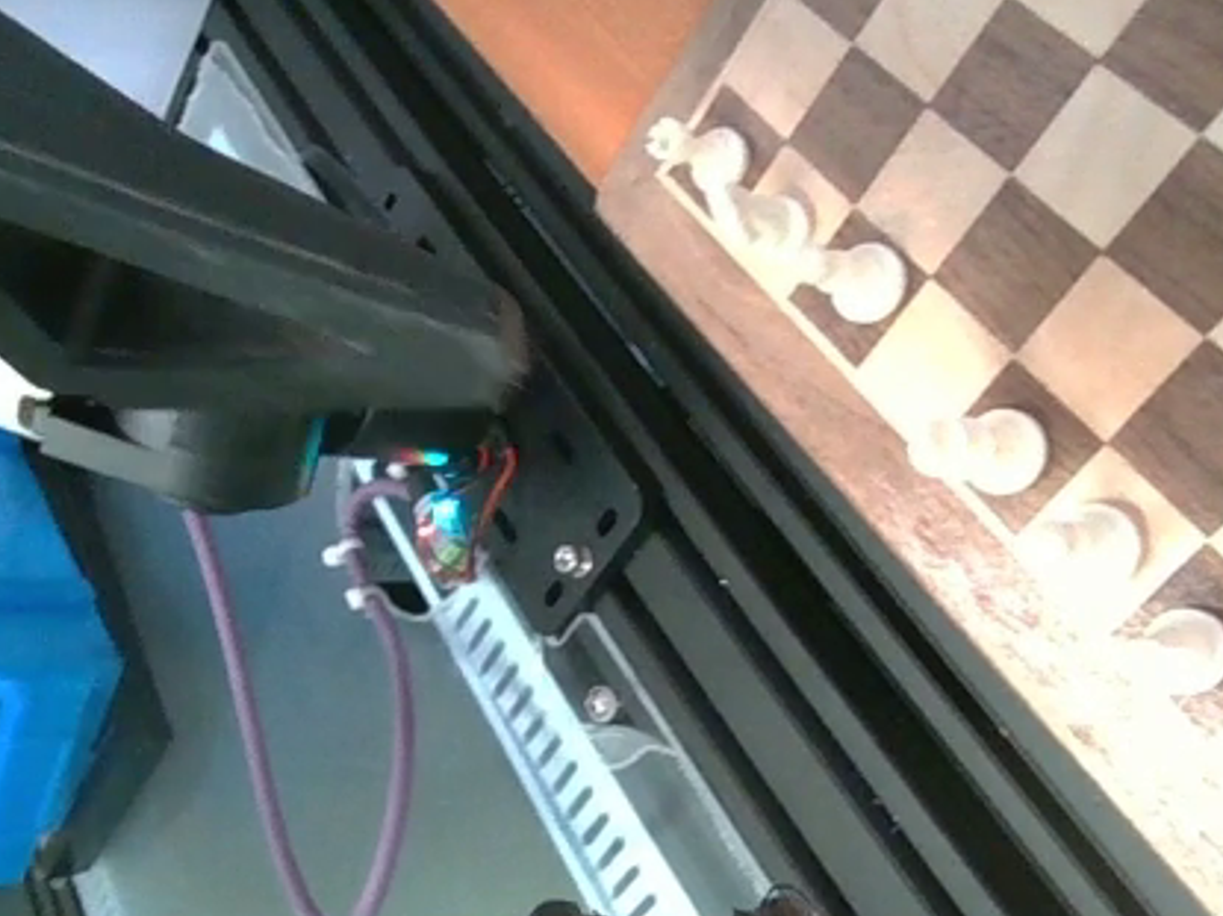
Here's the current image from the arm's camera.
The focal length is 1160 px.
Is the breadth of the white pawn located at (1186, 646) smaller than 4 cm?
Yes

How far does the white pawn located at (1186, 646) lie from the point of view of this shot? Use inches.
9.4

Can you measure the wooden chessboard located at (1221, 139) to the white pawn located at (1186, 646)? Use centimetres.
10.6

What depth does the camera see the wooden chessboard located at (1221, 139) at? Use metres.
0.239

